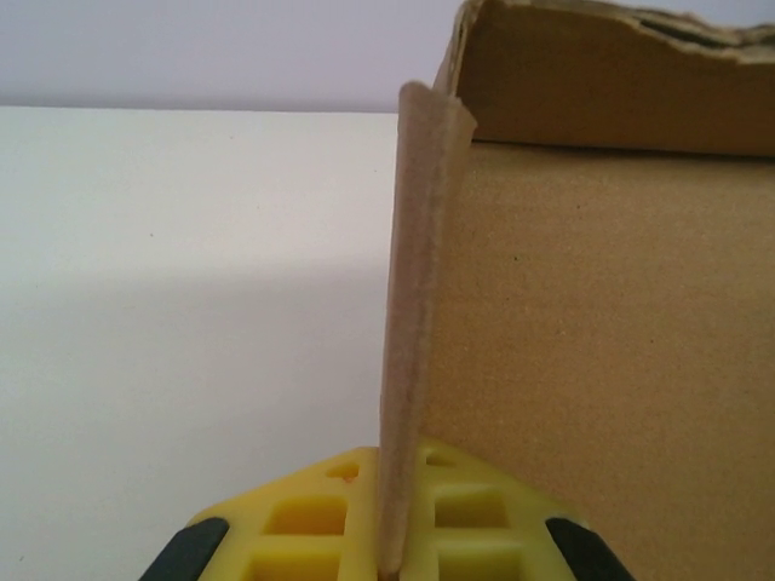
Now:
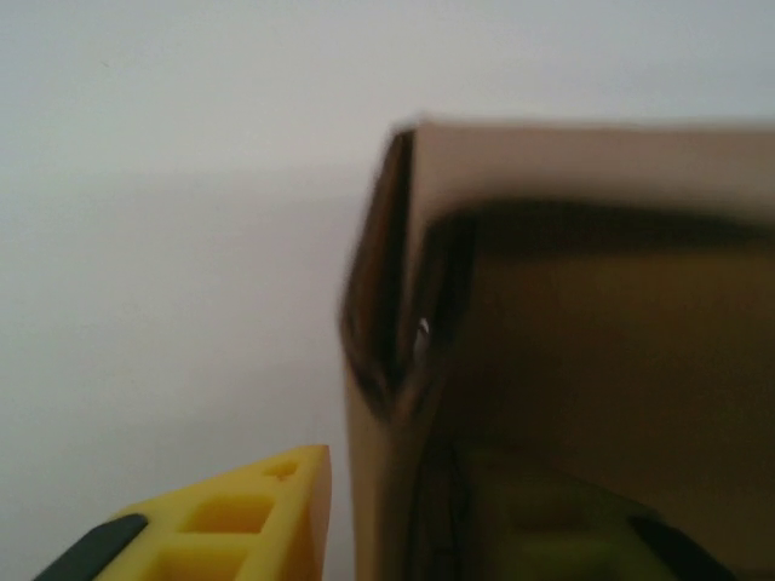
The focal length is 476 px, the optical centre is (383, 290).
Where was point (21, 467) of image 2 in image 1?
[172, 483]
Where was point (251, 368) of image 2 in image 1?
[288, 418]
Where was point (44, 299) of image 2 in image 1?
[155, 391]
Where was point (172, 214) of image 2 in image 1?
[221, 334]
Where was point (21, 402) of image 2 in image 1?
[161, 449]
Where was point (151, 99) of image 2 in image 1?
[187, 260]
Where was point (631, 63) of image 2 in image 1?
hidden
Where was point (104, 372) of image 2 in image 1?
[205, 428]
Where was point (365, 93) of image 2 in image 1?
[321, 252]
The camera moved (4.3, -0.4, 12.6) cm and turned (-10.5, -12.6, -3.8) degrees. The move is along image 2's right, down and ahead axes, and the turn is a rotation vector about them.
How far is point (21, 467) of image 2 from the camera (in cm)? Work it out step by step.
Match in image 1: (172, 483)
Lens distortion: small
Without the rotation = (172, 483) rotated by (10.5, 12.6, 3.8) degrees = (287, 369)
Shift in x = 287 − 21 = 266 px
Pixels from centre = 287 − 383 = -96 px
Depth = (focal length × move right − pixels from centre × move ahead) ÷ shift = (476 × 4.3 − (-96) × 12.6) ÷ 266 = (2046.8 − (-1209.6)) ÷ 266 = 3256.4 ÷ 266 = 12.2 cm
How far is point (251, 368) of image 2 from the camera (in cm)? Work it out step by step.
Match in image 1: (288, 418)
Lens distortion: small
Without the rotation = (288, 418) rotated by (10.5, 12.6, 3.8) degrees = (390, 323)
Shift in x = 390 − 251 = 139 px
Pixels from centre = 390 − 383 = 7 px
Depth = (focal length × move right − pixels from centre × move ahead) ÷ shift = (476 × 4.3 − 7 × 12.6) ÷ 139 = (2046.8 − 88.2) ÷ 139 = 1958.6 ÷ 139 = 14.1 cm
